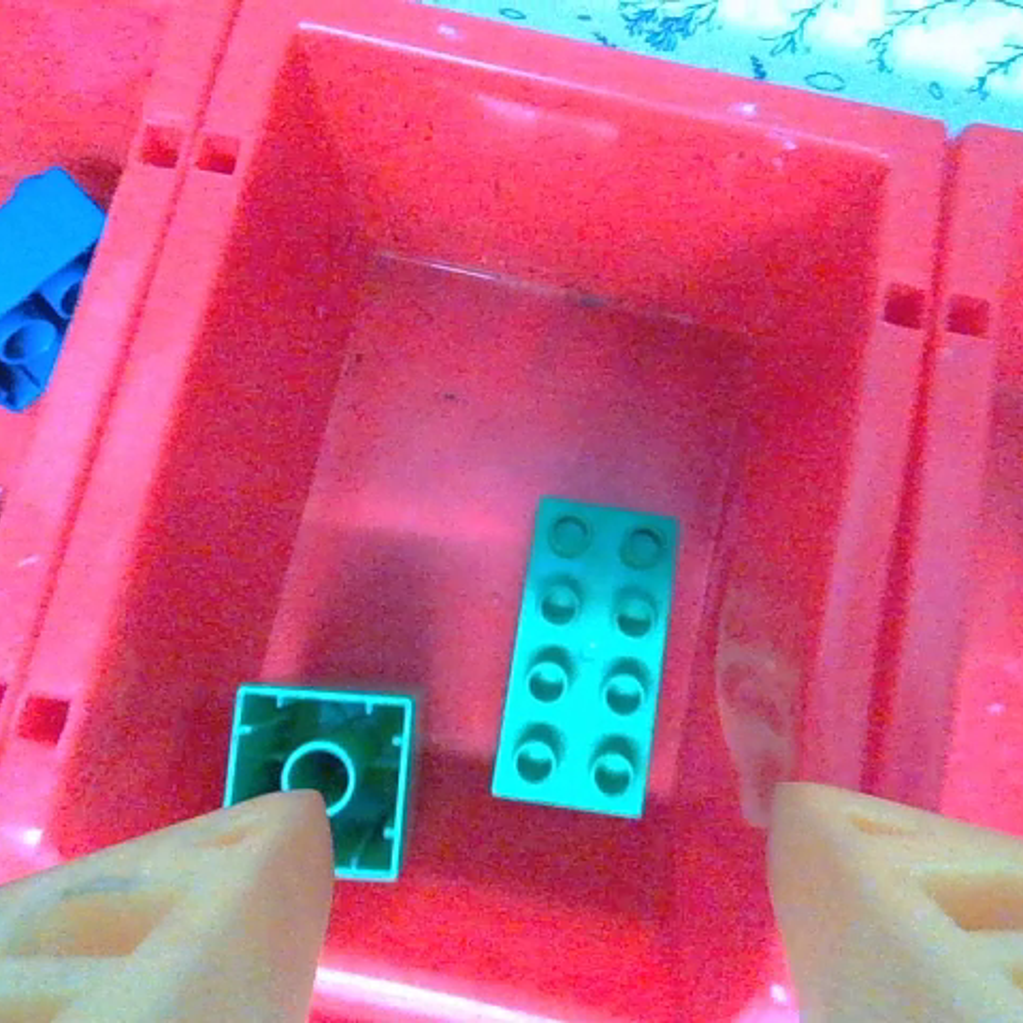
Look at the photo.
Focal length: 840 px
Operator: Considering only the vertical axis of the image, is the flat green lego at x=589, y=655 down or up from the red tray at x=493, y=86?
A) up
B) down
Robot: B
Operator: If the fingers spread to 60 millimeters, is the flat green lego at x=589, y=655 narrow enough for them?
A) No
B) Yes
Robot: B
